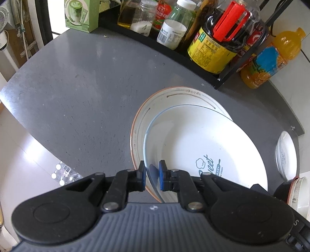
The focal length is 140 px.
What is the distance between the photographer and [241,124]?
12.23 inches

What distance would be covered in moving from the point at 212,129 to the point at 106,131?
6.28 inches

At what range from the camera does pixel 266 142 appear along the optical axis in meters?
0.325

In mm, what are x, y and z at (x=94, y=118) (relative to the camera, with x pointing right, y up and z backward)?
(-94, 16, -215)

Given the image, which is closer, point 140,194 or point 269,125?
point 140,194

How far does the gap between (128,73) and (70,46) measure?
0.162 m

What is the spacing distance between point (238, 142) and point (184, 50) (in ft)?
0.844

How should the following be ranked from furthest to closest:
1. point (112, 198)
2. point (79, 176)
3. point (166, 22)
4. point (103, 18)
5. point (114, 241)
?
1. point (103, 18)
2. point (166, 22)
3. point (79, 176)
4. point (112, 198)
5. point (114, 241)

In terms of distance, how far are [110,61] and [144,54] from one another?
79 mm

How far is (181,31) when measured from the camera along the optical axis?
0.854 feet

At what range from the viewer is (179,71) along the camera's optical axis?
0.306 meters

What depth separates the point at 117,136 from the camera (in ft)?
0.710

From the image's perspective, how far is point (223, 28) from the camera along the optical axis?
7.80 inches

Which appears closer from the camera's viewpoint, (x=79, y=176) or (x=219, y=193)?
(x=219, y=193)

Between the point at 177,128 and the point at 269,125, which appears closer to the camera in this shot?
the point at 177,128

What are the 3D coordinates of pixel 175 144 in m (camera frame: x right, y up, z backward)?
(0.028, -0.021, -0.183)

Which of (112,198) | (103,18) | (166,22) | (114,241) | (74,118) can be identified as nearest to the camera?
(114,241)

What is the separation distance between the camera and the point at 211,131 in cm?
19.9

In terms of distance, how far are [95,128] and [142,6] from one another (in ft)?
0.886

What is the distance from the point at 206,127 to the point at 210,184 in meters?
0.134

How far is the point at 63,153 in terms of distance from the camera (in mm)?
183

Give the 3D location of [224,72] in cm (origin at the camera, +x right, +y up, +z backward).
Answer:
(18.3, 14.4, -31.9)

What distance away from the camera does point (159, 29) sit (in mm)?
306
